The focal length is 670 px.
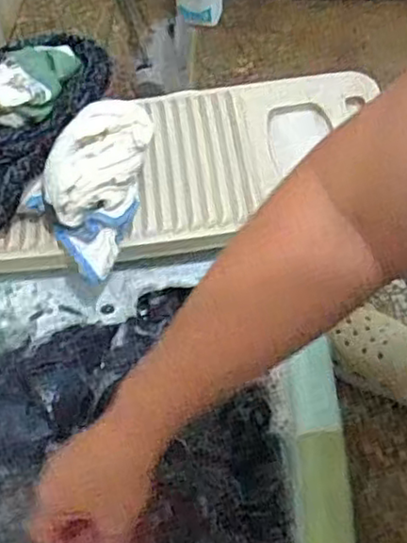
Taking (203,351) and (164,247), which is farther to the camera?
(164,247)

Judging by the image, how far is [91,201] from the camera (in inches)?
24.52

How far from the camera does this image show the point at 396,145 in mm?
344

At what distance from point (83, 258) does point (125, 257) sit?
2.34 inches

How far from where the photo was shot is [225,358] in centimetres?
42.8

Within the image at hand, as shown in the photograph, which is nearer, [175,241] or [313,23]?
[175,241]

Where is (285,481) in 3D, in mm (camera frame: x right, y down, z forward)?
(71, 181, 594)

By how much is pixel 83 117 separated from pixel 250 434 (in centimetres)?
33.2

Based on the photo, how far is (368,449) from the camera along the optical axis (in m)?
0.803

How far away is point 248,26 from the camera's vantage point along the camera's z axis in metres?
1.253

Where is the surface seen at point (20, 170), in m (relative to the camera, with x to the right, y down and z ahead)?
(-0.169, -0.094, 0.614)

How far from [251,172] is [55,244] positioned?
221 mm

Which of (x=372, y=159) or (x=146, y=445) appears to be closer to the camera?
(x=372, y=159)

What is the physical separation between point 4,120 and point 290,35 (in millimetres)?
805

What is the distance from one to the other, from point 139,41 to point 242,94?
0.971ft

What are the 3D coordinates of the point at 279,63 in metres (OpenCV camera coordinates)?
(0.140, -0.384, 1.225)

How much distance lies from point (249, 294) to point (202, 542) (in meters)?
0.271

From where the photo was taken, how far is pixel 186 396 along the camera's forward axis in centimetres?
43.6

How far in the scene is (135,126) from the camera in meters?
0.641

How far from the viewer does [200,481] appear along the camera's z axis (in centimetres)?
60.2

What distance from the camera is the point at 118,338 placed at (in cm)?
67.3

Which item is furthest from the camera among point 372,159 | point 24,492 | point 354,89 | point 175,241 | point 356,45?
point 356,45

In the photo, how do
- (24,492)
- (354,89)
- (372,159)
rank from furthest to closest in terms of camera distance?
1. (354,89)
2. (24,492)
3. (372,159)
